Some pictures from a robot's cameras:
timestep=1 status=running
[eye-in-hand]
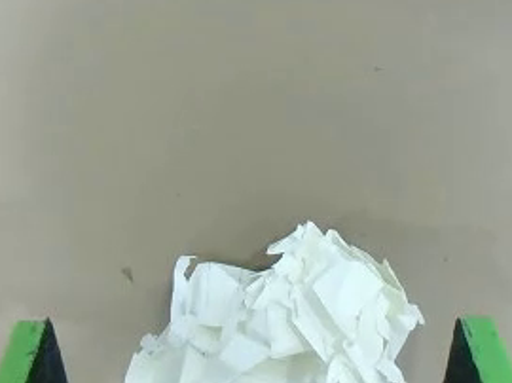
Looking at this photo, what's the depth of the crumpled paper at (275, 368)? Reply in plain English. The depth of the crumpled paper at (275, 368) is 5.5 in.
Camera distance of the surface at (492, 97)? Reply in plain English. Seen from the camera, the surface at (492, 97) lies at a depth of 5.5 in.
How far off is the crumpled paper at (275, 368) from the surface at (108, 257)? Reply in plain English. The Euclidean distance from the surface at (108, 257) to the crumpled paper at (275, 368) measures 1.8 in.
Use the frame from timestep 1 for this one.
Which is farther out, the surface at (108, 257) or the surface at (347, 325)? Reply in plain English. When the surface at (108, 257) and the surface at (347, 325) are compared by camera distance, the farther is the surface at (108, 257).
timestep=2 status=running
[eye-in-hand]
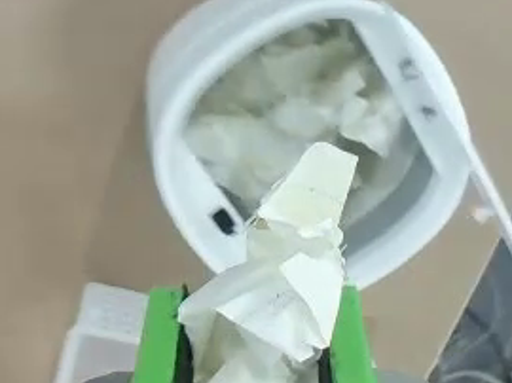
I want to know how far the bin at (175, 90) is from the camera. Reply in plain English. In this image, the depth of the bin at (175, 90) is roughly 10.8 in.
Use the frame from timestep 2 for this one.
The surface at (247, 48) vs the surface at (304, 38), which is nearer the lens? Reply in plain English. Looking at the surface at (247, 48) and the surface at (304, 38), the camera sits closer to the surface at (247, 48).
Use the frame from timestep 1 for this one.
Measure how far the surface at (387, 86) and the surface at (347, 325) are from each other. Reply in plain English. From the surface at (387, 86) to the surface at (347, 325) it is 1.9 in.
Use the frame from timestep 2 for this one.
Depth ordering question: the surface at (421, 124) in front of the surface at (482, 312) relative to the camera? yes
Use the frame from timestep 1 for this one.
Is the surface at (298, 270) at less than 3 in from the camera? no
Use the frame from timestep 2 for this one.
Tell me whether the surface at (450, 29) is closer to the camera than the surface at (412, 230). no
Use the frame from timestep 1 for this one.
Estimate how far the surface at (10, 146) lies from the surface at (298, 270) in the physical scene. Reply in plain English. The actual distance between the surface at (298, 270) and the surface at (10, 146) is close to 2.7 in.
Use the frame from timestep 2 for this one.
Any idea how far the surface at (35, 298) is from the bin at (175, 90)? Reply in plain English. Measured in 3D, the distance from the surface at (35, 298) to the bin at (175, 90) is 8.8 in.
